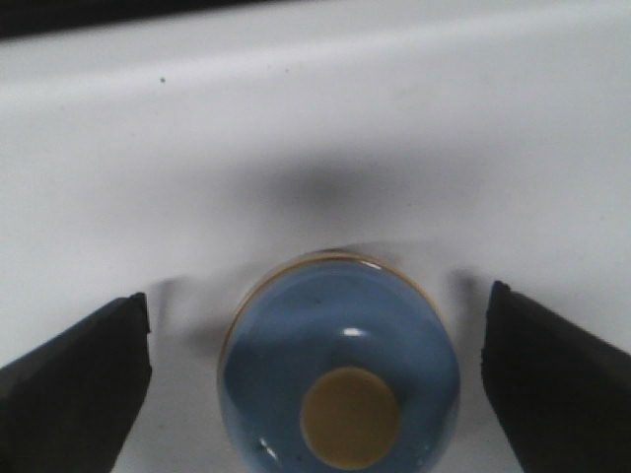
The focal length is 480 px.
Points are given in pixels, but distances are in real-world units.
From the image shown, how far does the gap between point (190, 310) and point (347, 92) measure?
0.08 metres

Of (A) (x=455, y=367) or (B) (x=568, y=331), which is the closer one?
(B) (x=568, y=331)

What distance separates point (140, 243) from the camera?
0.14 metres

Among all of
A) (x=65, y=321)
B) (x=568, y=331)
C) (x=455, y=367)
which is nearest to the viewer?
(x=568, y=331)

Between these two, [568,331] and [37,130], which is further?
[37,130]

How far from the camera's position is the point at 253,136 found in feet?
0.48

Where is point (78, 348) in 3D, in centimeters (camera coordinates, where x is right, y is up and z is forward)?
(-3.9, -2.2, 7.9)

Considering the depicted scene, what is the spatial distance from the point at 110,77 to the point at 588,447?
14.8 centimetres

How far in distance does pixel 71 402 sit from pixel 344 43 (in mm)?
122

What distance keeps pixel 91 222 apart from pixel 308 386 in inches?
3.25

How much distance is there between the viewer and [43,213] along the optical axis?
0.14 meters

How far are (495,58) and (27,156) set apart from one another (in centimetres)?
14.6

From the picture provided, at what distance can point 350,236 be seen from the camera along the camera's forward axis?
14.6cm

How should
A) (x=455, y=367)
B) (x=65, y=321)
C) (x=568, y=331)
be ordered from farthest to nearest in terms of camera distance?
(x=65, y=321)
(x=455, y=367)
(x=568, y=331)

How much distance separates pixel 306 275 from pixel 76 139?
82 millimetres

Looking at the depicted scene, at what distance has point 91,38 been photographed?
149 millimetres

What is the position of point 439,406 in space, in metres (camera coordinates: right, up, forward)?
(0.027, -0.043, 0.108)

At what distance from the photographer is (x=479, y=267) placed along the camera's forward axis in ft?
0.48

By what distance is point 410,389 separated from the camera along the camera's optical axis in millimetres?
105

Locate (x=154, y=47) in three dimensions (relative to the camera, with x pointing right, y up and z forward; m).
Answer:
(-0.050, 0.051, 0.149)

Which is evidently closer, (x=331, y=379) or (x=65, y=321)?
(x=331, y=379)

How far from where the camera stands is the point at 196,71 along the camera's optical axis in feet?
0.49

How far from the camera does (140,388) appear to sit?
0.10m
